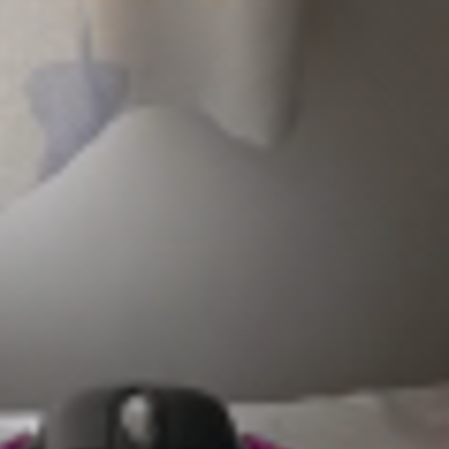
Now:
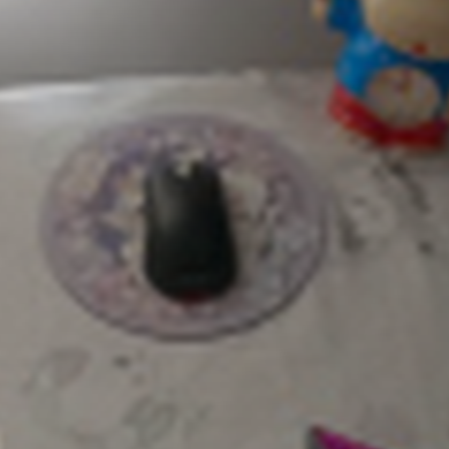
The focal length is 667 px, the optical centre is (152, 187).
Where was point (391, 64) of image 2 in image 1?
out of view
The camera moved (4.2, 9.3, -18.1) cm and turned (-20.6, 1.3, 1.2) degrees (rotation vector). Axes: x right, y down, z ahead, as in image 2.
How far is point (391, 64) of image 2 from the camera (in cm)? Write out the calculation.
Match in image 1: out of view, so can't triangulate
Depth ≈ 51.1 cm
